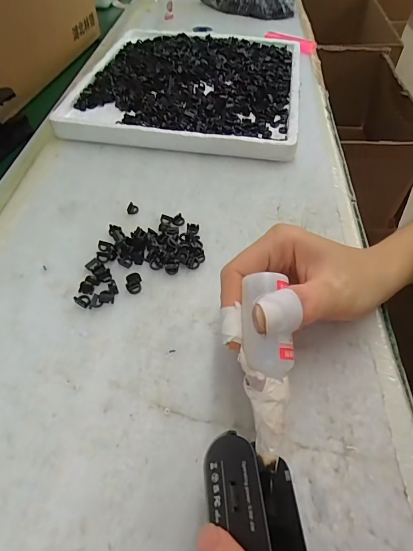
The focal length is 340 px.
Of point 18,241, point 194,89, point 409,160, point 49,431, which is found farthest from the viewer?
point 409,160

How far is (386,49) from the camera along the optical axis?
69.3cm

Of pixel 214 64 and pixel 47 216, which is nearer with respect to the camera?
pixel 47 216

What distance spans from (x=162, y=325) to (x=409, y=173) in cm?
50.0

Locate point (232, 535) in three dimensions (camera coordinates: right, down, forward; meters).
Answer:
(0.009, 0.093, 0.123)

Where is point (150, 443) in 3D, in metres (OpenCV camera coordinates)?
(-0.030, 0.090, 0.183)

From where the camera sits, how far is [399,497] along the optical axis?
0.170 metres

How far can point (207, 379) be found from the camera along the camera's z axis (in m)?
0.206

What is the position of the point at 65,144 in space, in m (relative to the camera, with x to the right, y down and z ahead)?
(-0.146, -0.136, 0.356)

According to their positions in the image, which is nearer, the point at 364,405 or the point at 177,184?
the point at 364,405

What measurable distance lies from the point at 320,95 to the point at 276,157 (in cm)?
16.9

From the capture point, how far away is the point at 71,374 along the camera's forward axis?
0.208 metres

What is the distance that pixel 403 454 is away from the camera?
184 millimetres

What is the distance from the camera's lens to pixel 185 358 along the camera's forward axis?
216mm

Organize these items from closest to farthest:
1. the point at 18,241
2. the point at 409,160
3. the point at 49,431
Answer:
the point at 49,431 → the point at 18,241 → the point at 409,160

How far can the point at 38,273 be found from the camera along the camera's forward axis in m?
0.255

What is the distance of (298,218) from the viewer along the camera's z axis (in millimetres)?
298

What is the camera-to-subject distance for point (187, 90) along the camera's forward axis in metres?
0.398

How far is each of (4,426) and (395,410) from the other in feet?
0.718

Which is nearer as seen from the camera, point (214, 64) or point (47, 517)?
point (47, 517)

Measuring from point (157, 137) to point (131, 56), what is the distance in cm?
19.3

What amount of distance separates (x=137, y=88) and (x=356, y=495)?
41.4 centimetres

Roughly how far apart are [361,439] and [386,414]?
22mm
